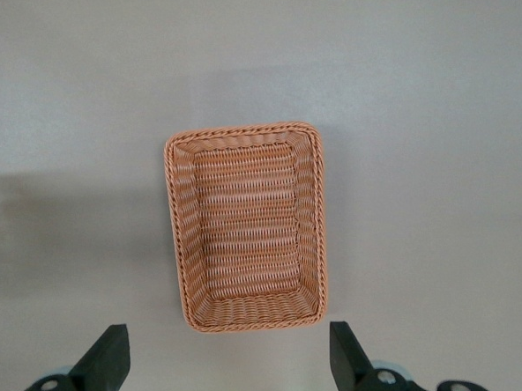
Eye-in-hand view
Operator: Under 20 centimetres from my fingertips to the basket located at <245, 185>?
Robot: no
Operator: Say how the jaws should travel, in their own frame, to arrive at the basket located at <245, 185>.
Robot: right: 0.3 centimetres, up: 4.3 centimetres, forward: 43.7 centimetres
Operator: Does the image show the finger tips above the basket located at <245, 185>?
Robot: no
